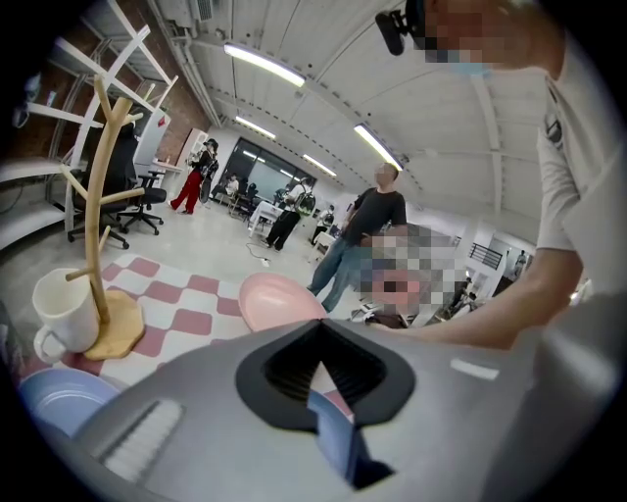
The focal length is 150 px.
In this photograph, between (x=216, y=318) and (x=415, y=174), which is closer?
(x=216, y=318)

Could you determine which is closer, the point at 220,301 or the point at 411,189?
the point at 220,301

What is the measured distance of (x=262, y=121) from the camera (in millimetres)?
3141

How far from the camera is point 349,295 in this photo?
2.61 m

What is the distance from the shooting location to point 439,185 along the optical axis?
8.241ft

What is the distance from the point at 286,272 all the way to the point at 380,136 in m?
2.95

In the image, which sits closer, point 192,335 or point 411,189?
point 192,335

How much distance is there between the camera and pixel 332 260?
153.5 centimetres

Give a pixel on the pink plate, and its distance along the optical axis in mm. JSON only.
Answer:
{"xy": [277, 298], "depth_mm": 395}

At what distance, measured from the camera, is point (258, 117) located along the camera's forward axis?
3.00 m

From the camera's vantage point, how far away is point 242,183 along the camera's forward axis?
14.767ft

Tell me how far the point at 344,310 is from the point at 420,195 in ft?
11.39

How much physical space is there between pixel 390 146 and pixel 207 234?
363.8 centimetres

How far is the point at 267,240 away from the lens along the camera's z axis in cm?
281.5

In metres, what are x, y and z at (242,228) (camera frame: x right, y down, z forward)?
(-1.716, -0.469, 3.164)

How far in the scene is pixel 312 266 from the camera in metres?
3.10

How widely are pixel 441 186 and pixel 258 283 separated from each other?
384.7cm

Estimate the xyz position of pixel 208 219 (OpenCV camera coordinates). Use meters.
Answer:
(-2.299, -0.638, 2.668)
